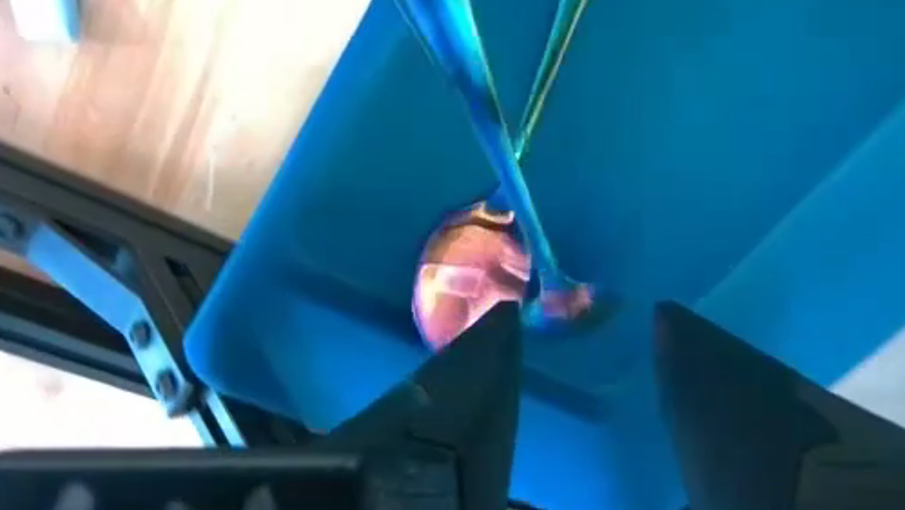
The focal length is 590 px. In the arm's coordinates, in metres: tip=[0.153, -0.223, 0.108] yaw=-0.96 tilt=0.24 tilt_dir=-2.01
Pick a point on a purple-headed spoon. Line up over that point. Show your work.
Purple-headed spoon: at (467, 274)
Going straight down, the gripper lands at: (525, 107)
Error right in the picture: about -0.024 m
Error up in the picture: about -0.052 m
Picture right, in the arm's axes = (cos(yaw), sin(yaw)) = (cos(-0.96), sin(-0.96)) = (0.574, -0.819)
Picture up, in the arm's axes = (-sin(yaw), cos(yaw)) = (0.819, 0.574)
Move = error right * picture right + error up * picture up = -0.024 * (0.574, -0.819) + (-0.052) * (0.819, 0.574) = (-0.056, -0.010) m
Target = tip + move = (0.153, -0.223) + (-0.056, -0.010) = (0.097, -0.233) m
Length of the move = sqrt((-0.056)^2 + (-0.010)^2) = 0.057 m
Lined up already (within 0.02 m)? 0.057 >= 0.02, so no
